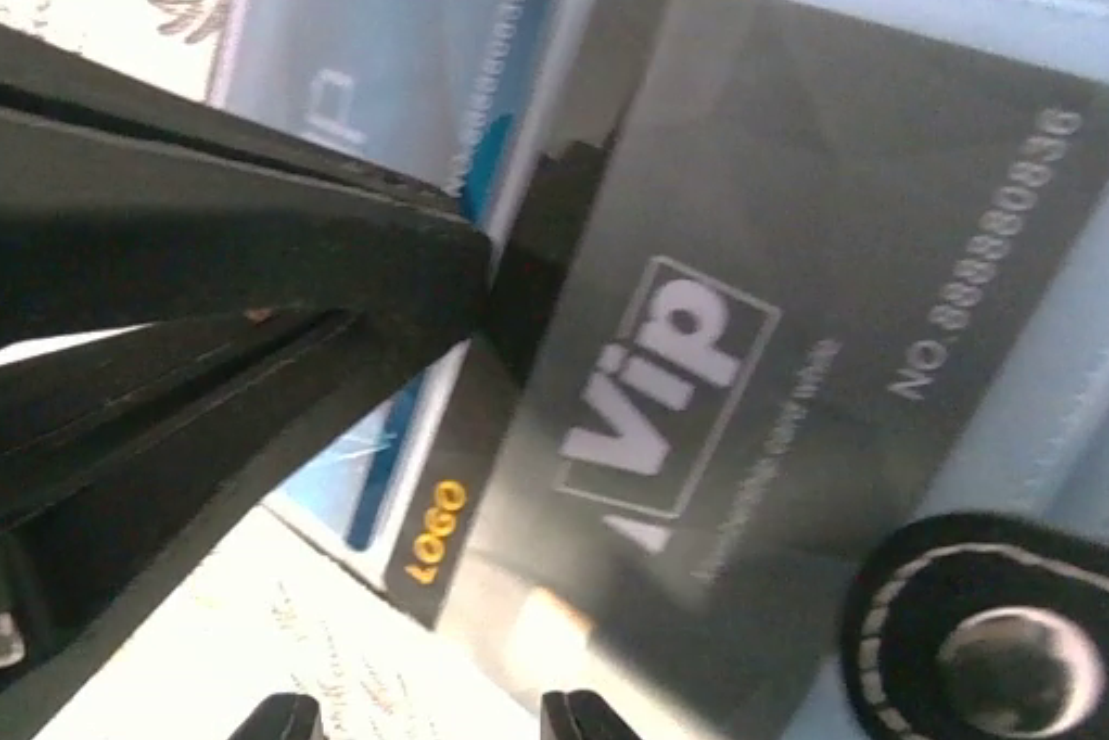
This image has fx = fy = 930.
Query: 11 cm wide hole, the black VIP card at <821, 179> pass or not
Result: Yes.
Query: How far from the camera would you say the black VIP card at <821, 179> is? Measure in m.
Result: 0.091 m.
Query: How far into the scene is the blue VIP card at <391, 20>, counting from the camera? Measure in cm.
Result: 12.8 cm.
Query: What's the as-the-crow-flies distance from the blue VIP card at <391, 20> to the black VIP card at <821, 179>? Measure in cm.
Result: 6.5 cm.
